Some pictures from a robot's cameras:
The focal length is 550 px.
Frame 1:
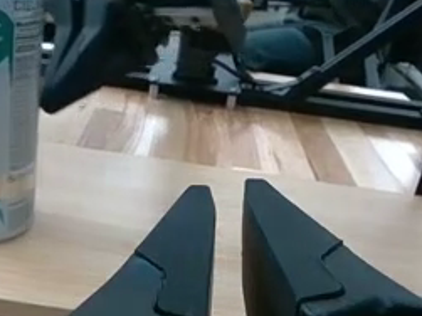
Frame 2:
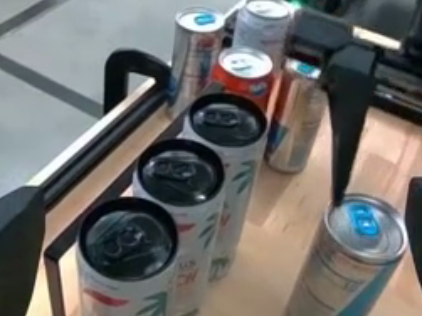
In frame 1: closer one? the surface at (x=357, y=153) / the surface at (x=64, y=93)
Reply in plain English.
The closer one is the surface at (x=64, y=93).
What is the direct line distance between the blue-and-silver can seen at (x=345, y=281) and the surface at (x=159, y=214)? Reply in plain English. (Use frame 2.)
Looks like 13.4 cm.
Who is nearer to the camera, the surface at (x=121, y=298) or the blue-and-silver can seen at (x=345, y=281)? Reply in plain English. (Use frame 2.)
The nearer one is the surface at (x=121, y=298).
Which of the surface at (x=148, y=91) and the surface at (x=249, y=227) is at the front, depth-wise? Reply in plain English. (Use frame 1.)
Pretty sure it's the surface at (x=249, y=227).
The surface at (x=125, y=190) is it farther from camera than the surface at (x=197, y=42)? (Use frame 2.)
Nope.
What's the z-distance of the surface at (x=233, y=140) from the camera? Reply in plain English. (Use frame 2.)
The camera is 36.4 cm from the surface at (x=233, y=140).
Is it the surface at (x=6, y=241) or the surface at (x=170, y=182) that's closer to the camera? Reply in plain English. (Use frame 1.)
The surface at (x=6, y=241) sits closer.
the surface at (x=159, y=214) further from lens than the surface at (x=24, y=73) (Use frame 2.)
Nope.
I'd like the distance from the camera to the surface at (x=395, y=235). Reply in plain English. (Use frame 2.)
Roughly 35.2 cm.
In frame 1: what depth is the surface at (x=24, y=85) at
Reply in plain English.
Close to 29.1 cm.
